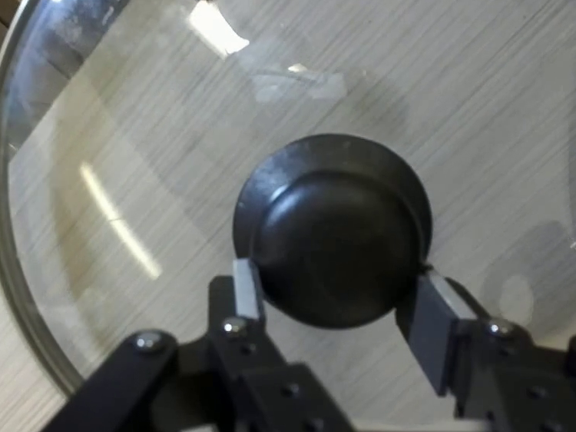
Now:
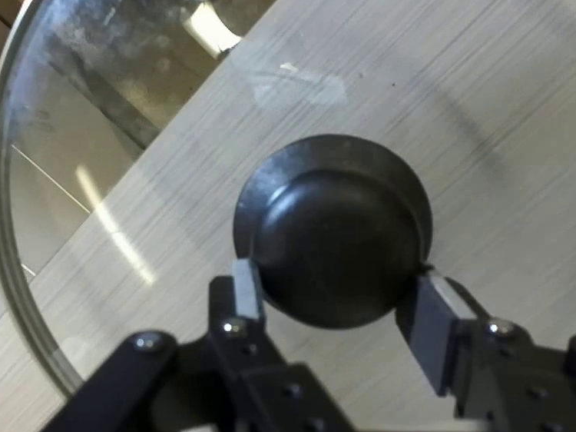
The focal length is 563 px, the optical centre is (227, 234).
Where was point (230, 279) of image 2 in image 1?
on the gripper
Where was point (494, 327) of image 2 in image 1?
on the gripper
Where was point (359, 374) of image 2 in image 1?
[374, 335]
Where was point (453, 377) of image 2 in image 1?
on the gripper
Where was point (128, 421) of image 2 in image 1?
on the gripper
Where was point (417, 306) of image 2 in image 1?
on the gripper
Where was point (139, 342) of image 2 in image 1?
on the gripper
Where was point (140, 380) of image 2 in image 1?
on the gripper
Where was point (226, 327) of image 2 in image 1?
on the gripper
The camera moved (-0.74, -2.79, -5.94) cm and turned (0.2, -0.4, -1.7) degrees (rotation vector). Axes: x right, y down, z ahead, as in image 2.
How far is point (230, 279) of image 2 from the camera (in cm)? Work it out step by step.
In image 1: it moves with the camera, so can't triangulate
Depth by eye ≈ 15.8 cm
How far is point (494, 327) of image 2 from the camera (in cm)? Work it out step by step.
In image 1: it moves with the camera, so can't triangulate
Depth by eye ≈ 12.7 cm
